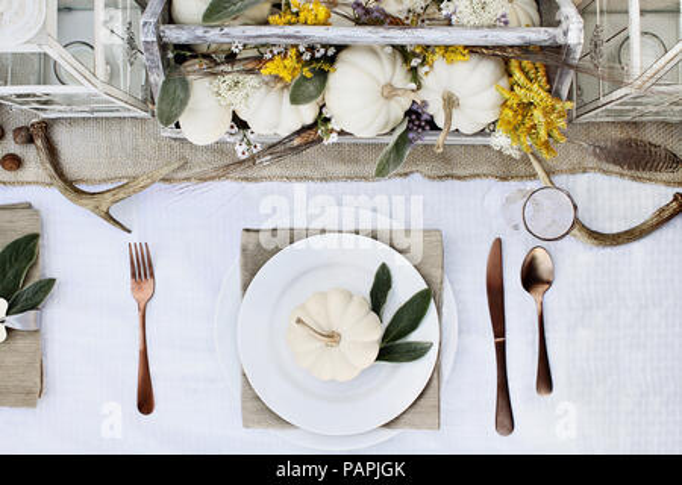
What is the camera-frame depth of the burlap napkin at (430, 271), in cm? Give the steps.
Opposite edges: (240, 287), (444, 287)
Real size across the line of sight: about 27.6 cm
Size in pixels = 444 - 240 = 204 px
Focal length: about 610 px
Depth = focal length * real size / size in pixels = 610 * 27.6 / 204 = 82.5 cm
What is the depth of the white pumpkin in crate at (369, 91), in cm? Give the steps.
Opposite edges: (369, 45), (369, 138)
Real size across the line of sight: about 10.1 cm
Size in pixels = 138 - 45 = 93 px
Depth = focal length * real size / size in pixels = 610 * 10.1 / 93 = 66.2 cm
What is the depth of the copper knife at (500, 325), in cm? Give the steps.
Opposite edges: (493, 241), (505, 436)
Real size across the line of sight: about 26.8 cm
Size in pixels = sqrt((505 - 493)^2 + (436 - 241)^2) = 195 px
Depth = focal length * real size / size in pixels = 610 * 26.8 / 195 = 83.8 cm
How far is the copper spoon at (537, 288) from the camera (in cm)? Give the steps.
Opposite edges: (537, 246), (537, 393)
Real size across the line of sight: about 20.3 cm
Size in pixels = 393 - 246 = 147 px
Depth = focal length * real size / size in pixels = 610 * 20.3 / 147 = 84.2 cm
